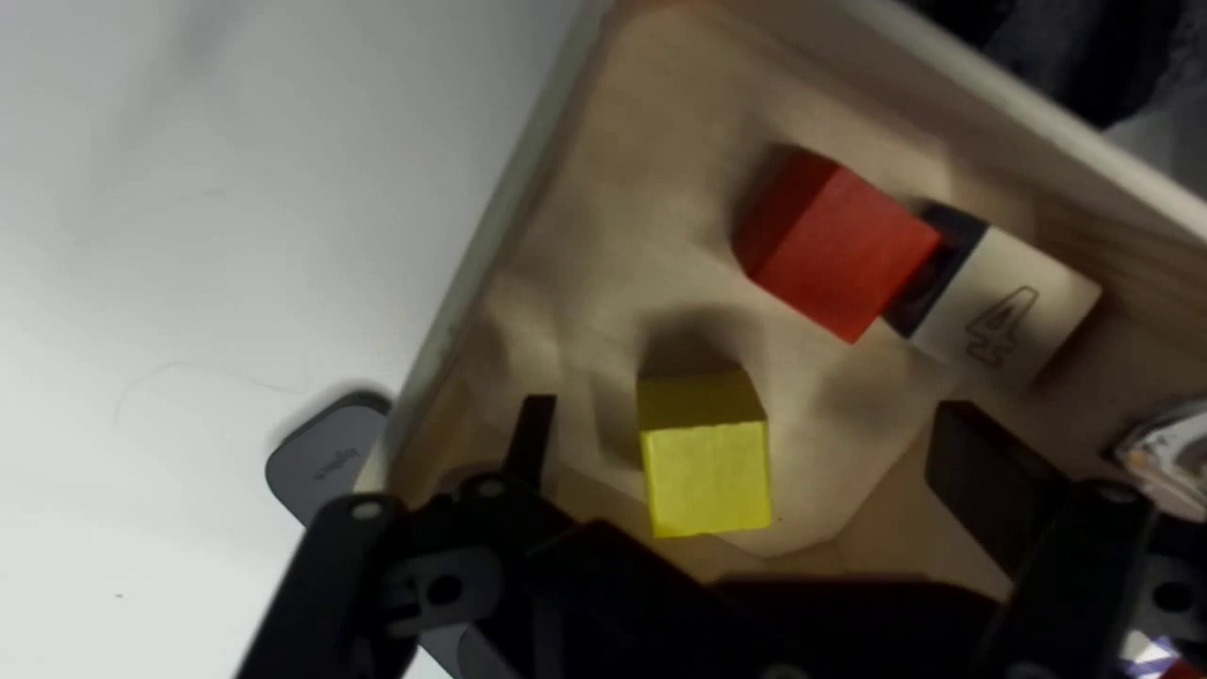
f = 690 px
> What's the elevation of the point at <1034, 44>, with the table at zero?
Its height is 1.4 inches.
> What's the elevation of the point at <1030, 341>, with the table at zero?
Its height is 1.3 inches.
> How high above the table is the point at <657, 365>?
Its height is 0.0 inches.
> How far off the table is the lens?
The camera is at 7.0 inches.
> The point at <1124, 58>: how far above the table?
Its height is 1.7 inches.
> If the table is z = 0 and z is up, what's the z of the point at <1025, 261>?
It's 1.3 inches up.
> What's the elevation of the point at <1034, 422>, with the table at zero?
Its height is 1.2 inches.
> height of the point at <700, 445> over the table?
It's 1.4 inches up.
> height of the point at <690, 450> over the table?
It's 1.4 inches up.
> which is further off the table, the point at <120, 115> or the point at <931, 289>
The point at <931, 289> is higher.
